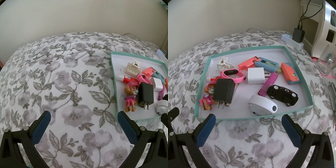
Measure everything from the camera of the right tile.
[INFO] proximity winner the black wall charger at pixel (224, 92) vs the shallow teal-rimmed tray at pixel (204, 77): The black wall charger.
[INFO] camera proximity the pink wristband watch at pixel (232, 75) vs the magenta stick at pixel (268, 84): The magenta stick.
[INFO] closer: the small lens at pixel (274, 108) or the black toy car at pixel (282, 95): The small lens.
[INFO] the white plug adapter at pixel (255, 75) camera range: 193 mm.
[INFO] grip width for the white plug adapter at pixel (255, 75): 42 mm.
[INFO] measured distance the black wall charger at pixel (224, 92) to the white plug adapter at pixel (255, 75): 86 mm.
